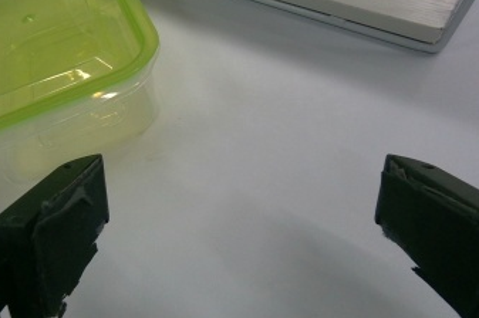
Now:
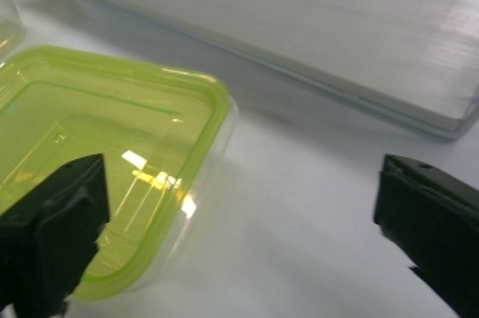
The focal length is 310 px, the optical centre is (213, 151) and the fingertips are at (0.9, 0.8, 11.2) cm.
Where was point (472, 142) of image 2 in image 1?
[453, 55]
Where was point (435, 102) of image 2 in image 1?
[417, 16]
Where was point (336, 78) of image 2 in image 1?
[322, 2]
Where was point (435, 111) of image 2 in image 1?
[418, 22]
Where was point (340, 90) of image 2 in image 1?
[325, 14]
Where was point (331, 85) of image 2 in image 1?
[317, 11]
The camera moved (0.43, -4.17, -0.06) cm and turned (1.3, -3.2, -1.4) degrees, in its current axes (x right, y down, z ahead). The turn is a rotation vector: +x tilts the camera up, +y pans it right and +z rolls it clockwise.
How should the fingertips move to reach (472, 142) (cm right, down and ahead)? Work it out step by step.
Same point in image 1: (453, 55)
Lens distortion: small
Corrected for the turn = (453, 55) rotated by (-1.3, 3.2, 1.4) degrees = (483, 65)
Disparity in y = 65 − 142 = -77 px
Pixels from centre = 65 − 151 = -86 px
Depth = (focal length × move down − pixels from centre × move ahead) ÷ disparity = (310 × (-4.17) − (-86) × (-0.06)) ÷ (-77) = (-1292.7 − 5.16) ÷ (-77) = -1297.86 ÷ (-77) = 16.9 cm
Right of the camera ≈ 14.3 cm
Down from the camera ≈ -0.5 cm
From the fingertips = (right, down, depth) − fingertips = (14.3, -0.5, 16.9) − (0.9, 0.8, 11.2) = (13.4, -1.3, 5.7) cm
Would the fingertips close on that exact spot? no
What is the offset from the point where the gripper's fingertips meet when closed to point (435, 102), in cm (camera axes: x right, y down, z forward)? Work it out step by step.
Same point in image 1: (417, 16)
Lens distortion: small
Corrected for the turn = (417, 16) rotated by (-1.3, 3.2, 1.4) degrees = (444, 24)
Disparity in y = 24 − 102 = -78 px
Pixels from centre = 24 − 151 = -127 px
Depth = (focal length × move down − pixels from centre × move ahead) ÷ disparity = (310 × (-4.17) − (-127) × (-0.06)) ÷ (-78) = (-1292.7 − 7.62) ÷ (-78) = -1300.32 ÷ (-78) = 16.7 cm
Right of the camera = (x − centre x) × depth ÷ focal length = (435 − 213) × 16.7 ÷ 310 = 12.0 cm
Down from the camera = (y − centre y) × depth ÷ focal length = (102 − 151) × 16.7 ÷ 310 = -2.6 cm
From the fingertips = (right, down, depth) − fingertips = (12.0, -2.6, 16.7) − (0.9, 0.8, 11.2) = (11.1, -3.4, 5.5) cm
Would the fingertips close on that exact spot? no
